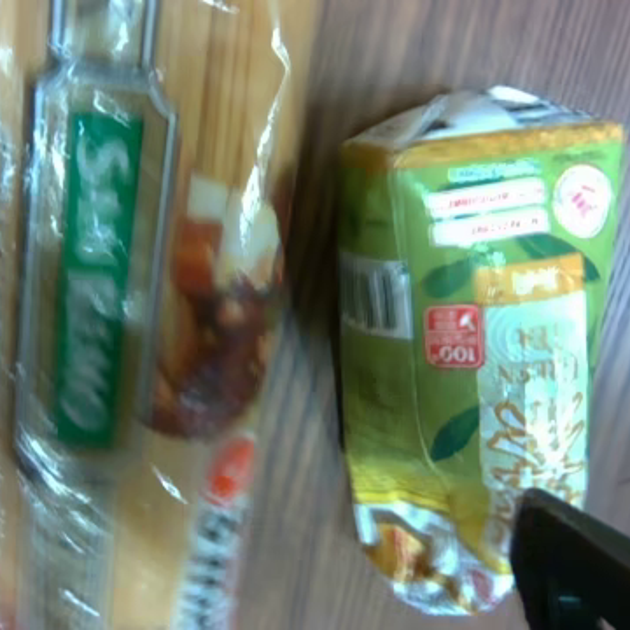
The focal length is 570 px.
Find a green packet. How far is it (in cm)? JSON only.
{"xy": [482, 189], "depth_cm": 11.8}
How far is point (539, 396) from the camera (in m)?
0.127
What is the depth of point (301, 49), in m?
0.139
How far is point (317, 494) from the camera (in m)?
0.183
